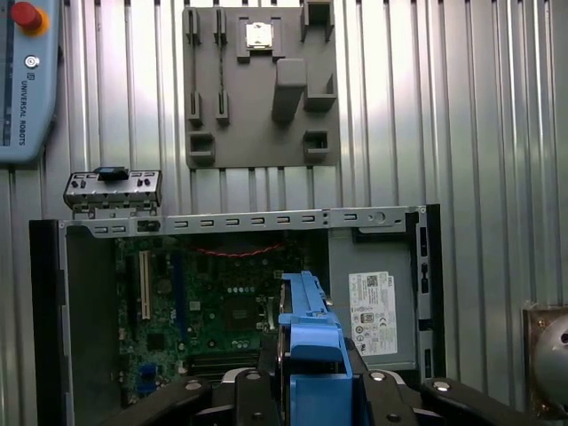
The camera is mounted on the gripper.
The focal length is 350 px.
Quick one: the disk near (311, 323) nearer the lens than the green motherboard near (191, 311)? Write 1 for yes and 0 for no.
1

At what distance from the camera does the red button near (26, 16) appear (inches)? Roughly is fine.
16 inches

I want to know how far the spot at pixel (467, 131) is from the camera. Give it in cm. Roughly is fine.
50 centimetres

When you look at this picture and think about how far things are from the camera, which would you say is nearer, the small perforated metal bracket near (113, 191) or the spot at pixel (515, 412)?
The spot at pixel (515, 412)

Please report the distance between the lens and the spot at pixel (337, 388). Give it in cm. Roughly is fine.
11 centimetres

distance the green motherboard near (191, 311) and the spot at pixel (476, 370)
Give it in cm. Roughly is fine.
41 centimetres

